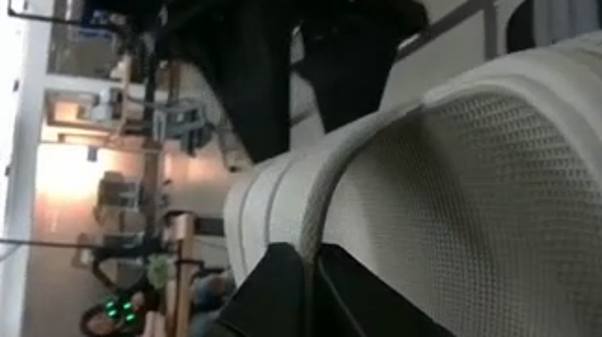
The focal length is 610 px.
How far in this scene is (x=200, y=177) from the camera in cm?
479.3

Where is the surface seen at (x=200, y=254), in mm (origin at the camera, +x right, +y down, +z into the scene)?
(-528, 444, 3106)

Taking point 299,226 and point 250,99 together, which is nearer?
point 299,226

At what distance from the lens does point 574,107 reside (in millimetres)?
113

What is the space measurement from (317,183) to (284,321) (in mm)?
41

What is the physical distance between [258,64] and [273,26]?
1.5 centimetres

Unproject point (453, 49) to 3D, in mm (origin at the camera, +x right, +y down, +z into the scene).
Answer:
(592, -467, 2407)

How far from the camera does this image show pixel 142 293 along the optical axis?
127.80 inches

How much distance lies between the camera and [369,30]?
0.25m

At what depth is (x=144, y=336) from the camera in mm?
3326

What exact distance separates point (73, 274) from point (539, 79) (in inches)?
174.28

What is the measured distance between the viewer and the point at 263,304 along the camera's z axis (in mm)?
78

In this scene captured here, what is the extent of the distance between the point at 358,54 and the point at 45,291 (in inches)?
170.37

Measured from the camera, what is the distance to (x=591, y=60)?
0.388ft

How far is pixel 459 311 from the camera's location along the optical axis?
0.15 meters

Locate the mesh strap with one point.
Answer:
(537,203)
